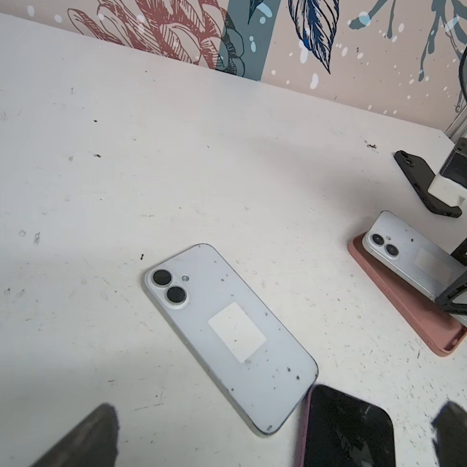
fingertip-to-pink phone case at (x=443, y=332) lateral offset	18.1 centimetres to the right
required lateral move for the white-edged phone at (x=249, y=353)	Left
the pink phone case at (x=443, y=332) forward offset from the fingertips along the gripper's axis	20.1 centimetres
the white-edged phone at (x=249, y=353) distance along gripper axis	12.0 centimetres
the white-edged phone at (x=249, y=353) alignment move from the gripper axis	1.7 centimetres to the left, then 9.8 centimetres down
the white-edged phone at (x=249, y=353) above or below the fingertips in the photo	Above
